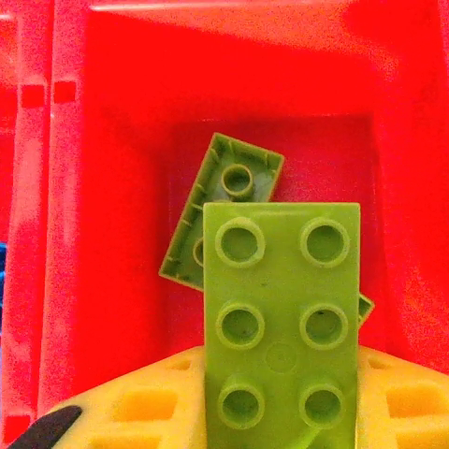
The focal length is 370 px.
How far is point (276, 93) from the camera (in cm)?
15.2
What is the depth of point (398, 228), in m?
0.146
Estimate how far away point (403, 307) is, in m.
0.141
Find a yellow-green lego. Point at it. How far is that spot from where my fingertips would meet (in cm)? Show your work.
Where the fingertips would meet: pixel (270, 367), depth ≈ 9.3 cm
Yellow-green lego: pixel (281, 259), depth ≈ 7.2 cm
Ahead = object depth - fingertip depth = 7.2 - 9.3 = -2.1 cm
Right of the fingertips ≈ 0.2 cm
Down from the fingertips ≈ -2.9 cm
Total distance = sqrt(ahead^2 + right^2 + down^2) = sqrt((-2.1)^2 + 0.2^2 + (-2.9)^2) = 3.6 cm
